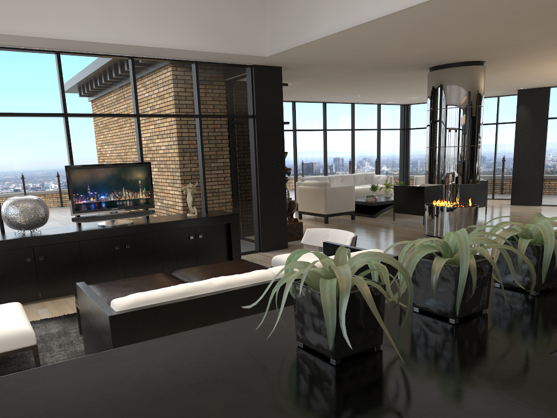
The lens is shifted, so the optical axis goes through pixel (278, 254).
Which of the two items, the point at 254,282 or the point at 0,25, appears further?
the point at 0,25

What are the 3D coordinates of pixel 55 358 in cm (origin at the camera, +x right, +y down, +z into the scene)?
(-172, 80, 369)

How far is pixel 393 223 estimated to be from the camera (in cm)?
978

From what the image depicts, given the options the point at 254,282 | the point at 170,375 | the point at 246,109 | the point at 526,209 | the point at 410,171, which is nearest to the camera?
the point at 170,375

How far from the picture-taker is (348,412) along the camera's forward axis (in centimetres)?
82

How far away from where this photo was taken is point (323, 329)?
40.1 inches

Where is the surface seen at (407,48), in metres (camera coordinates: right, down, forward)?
(1.65, -2.64, 6.14)

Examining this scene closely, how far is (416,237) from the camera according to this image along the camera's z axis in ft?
26.8

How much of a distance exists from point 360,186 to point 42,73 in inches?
341

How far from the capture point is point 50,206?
18.9ft

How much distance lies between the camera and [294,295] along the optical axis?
1089 mm

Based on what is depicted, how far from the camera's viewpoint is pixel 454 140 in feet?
24.7

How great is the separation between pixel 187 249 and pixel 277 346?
510 centimetres

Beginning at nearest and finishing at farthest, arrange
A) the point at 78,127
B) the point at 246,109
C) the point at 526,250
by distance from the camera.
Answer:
the point at 526,250 < the point at 78,127 < the point at 246,109

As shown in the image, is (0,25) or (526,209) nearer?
(0,25)

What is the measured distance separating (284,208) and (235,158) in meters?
1.10

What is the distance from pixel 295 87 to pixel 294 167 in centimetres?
306

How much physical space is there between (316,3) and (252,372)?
5344mm

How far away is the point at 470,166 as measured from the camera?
24.8 ft

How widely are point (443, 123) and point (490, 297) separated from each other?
6876 mm

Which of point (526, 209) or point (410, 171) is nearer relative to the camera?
point (526, 209)

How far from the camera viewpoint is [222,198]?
23.0ft

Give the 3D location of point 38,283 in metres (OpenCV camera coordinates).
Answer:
(-2.81, 0.33, 5.62)
